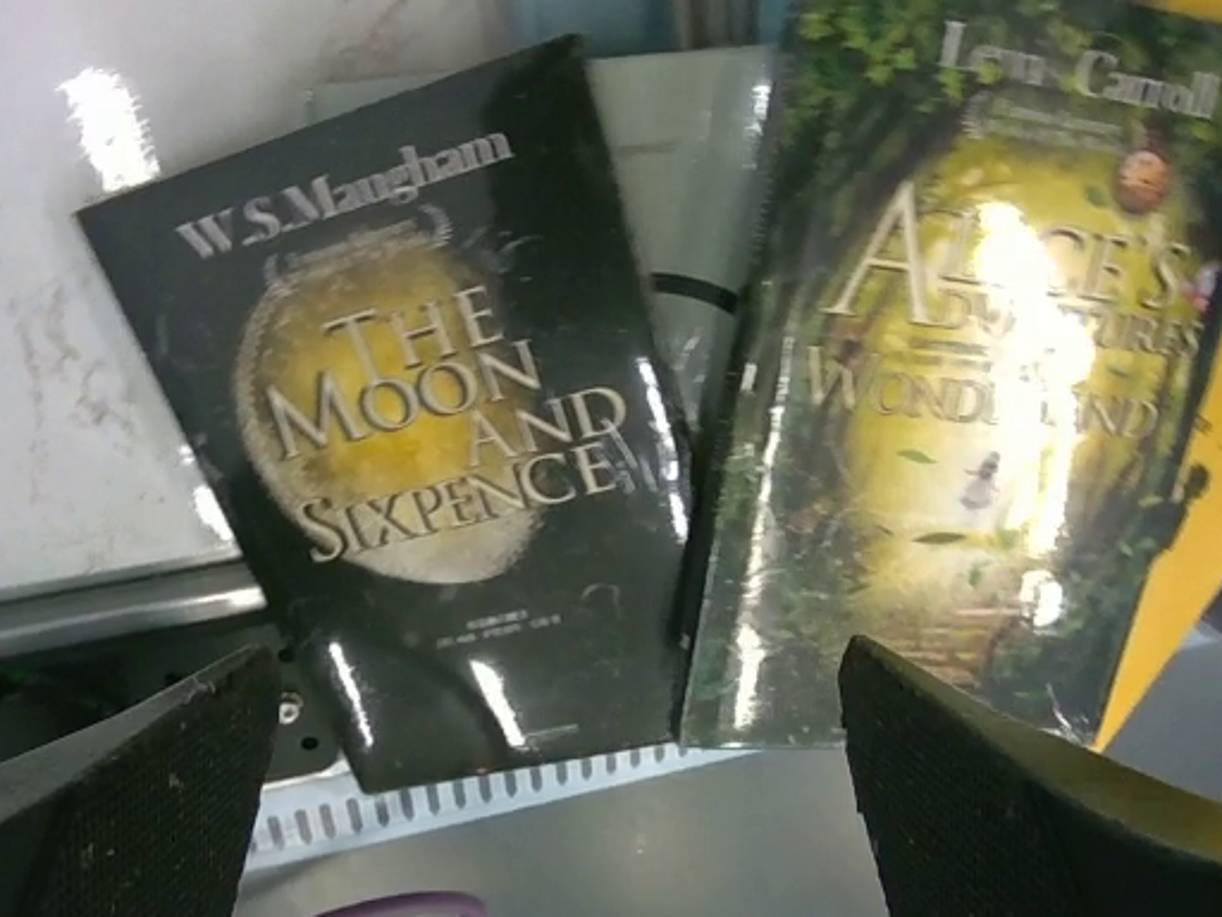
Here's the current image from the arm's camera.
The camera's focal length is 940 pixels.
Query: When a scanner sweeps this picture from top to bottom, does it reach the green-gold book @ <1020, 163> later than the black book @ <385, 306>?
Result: no
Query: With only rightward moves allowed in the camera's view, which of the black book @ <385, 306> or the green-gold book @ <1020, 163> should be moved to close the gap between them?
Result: the black book
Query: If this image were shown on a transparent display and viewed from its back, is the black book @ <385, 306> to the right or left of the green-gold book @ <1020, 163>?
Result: right
